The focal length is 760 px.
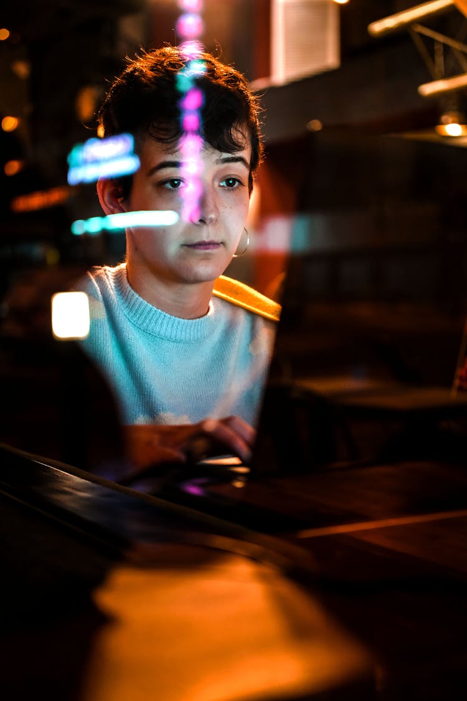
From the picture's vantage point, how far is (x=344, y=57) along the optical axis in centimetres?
134

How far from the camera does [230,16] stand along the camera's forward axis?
3.14ft

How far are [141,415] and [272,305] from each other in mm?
208

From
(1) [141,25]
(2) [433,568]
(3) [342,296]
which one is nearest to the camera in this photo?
(2) [433,568]

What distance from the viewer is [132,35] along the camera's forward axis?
0.92 metres

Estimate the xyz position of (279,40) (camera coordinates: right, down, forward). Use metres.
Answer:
(0.07, -0.45, 1.10)

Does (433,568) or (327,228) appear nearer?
(433,568)

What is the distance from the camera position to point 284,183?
3.24 ft

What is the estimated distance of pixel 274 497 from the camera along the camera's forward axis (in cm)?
107

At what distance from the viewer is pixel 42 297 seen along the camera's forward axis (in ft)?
3.60

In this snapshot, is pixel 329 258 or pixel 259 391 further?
pixel 329 258

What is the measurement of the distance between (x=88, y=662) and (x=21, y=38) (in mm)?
840

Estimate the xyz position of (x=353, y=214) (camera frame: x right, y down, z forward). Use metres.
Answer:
(1.05, -1.19, 6.61)

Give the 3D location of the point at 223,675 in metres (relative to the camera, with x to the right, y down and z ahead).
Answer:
(-0.01, 0.20, 0.48)

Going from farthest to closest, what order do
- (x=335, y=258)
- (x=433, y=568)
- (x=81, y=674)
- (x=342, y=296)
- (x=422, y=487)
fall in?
(x=342, y=296), (x=335, y=258), (x=422, y=487), (x=433, y=568), (x=81, y=674)

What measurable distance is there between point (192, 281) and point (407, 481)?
0.56m

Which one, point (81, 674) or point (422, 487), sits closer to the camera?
point (81, 674)

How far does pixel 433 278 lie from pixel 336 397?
16.6 feet

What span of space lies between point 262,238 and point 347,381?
211 centimetres

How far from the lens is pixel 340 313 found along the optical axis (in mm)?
7027

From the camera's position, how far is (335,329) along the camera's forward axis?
663 cm

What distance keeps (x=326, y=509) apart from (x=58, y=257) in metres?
0.49

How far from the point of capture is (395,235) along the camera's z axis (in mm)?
6758
